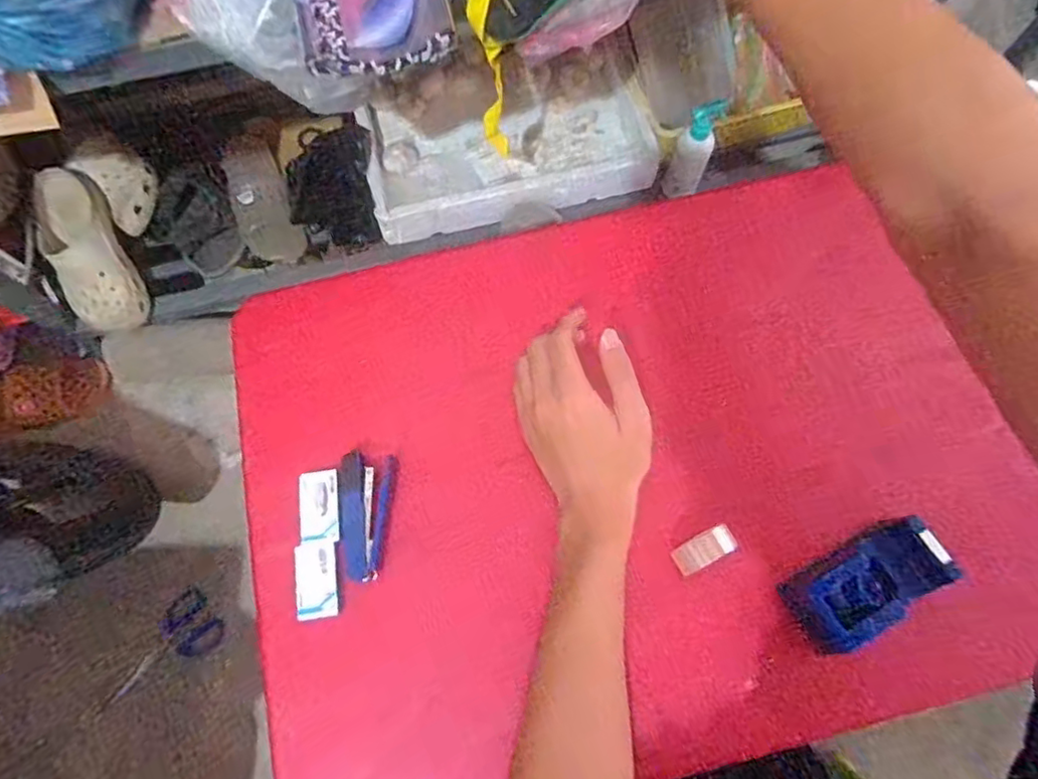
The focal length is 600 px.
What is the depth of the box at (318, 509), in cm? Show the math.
Opposite edges: (316, 470), (318, 540)
Actual size ≈ 5.3 cm
Size in pixels = √((318 − 316)² + (540 − 470)²) = 70 px
Distance = focal length × actual size / size in pixels = 600 × 5.3 / 70 = 45.4 cm
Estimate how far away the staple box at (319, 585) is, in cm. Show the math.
Opposite edges: (313, 540), (319, 619)
Actual size ≈ 5.9 cm
Size in pixels = √((319 − 313)² + (619 − 540)²) = 79 px
Distance = focal length × actual size / size in pixels = 600 × 5.9 / 79 = 44.8 cm
